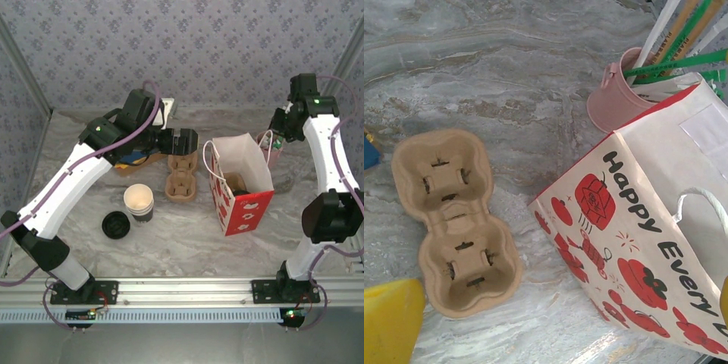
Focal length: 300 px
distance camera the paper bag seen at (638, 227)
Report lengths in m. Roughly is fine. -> Roughly 0.22 metres.
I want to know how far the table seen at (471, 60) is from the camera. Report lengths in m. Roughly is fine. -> Roughly 0.48 metres.
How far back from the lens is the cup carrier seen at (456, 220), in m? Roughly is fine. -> Roughly 0.34 metres.
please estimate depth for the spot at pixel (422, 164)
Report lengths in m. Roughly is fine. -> Roughly 0.38 metres.
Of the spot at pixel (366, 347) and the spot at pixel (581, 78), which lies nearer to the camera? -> The spot at pixel (366, 347).
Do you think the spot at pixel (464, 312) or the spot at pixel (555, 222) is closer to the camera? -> The spot at pixel (464, 312).
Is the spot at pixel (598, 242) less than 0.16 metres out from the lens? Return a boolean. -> False
